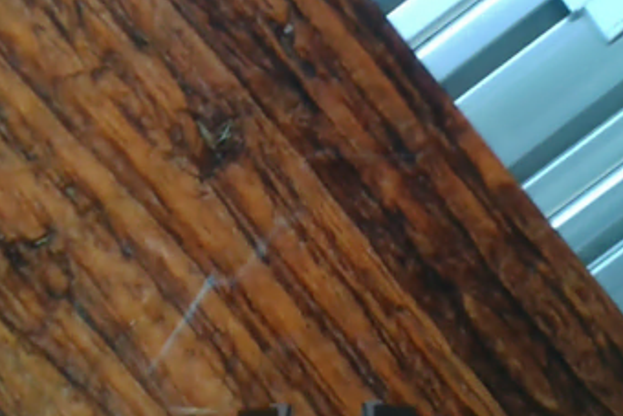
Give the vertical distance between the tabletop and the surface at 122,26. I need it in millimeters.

approx. 0mm

